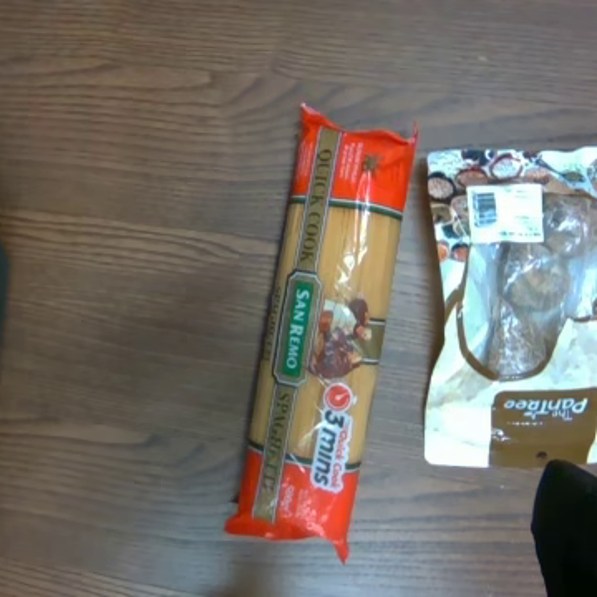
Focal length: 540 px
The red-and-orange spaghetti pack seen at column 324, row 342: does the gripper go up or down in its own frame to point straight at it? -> down
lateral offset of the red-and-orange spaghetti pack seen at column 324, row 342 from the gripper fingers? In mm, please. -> right 55 millimetres
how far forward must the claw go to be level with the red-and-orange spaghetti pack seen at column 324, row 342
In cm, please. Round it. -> 25 centimetres
